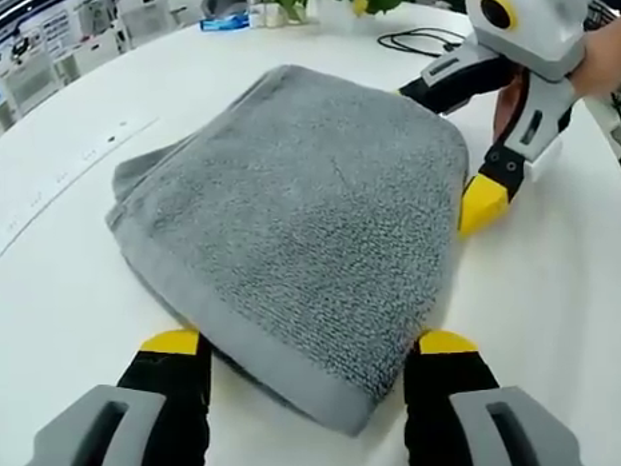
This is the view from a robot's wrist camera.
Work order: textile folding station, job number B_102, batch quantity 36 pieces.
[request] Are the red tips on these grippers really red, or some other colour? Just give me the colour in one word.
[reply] Yellow
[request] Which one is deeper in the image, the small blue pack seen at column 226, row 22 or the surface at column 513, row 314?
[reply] the small blue pack seen at column 226, row 22
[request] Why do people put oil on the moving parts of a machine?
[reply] Oil reduces friction, so the parts move smoothly and wear out more slowly.
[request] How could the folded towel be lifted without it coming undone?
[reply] Grip all of its layers together at the edges and lift it slowly, keeping it level.
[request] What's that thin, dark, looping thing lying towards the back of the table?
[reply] It looks like a black cable.
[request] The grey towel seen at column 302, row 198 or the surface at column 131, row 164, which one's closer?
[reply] the grey towel seen at column 302, row 198
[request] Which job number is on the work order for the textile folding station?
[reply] The job number is B_102.
